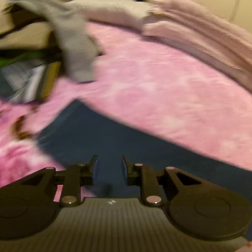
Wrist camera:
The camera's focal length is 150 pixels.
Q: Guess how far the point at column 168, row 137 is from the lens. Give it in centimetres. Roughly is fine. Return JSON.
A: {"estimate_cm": 30}
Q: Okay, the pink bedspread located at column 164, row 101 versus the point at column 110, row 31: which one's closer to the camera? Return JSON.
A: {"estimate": "pink bedspread located at column 164, row 101"}
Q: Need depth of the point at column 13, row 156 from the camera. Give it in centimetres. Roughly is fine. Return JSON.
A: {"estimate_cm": 20}
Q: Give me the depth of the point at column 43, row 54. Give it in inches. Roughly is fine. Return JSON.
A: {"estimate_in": 12}
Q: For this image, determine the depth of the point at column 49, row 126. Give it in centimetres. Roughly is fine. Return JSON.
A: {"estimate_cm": 25}
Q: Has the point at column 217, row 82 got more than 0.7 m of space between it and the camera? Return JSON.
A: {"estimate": false}
